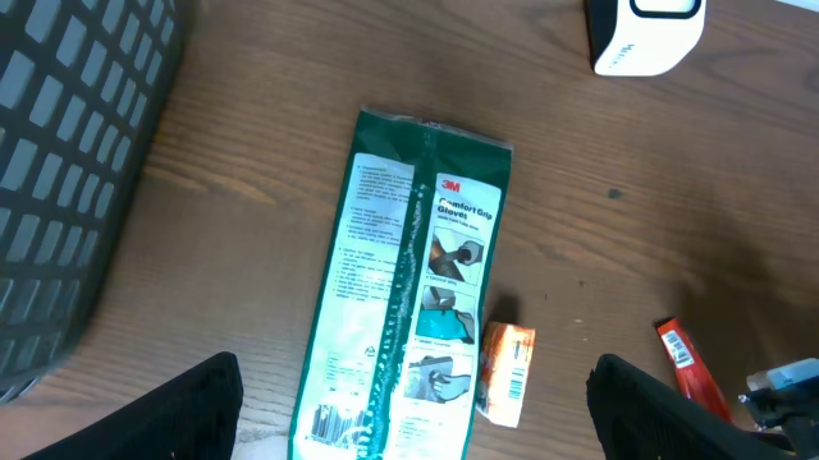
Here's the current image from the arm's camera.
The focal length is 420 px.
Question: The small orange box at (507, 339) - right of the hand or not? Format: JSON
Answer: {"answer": true}

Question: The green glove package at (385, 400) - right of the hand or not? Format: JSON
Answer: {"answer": false}

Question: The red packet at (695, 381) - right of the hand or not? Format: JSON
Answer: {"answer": true}

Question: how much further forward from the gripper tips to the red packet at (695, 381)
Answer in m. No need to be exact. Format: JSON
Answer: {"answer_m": 0.21}

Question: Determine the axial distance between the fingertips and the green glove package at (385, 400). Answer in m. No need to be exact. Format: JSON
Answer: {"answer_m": 0.15}

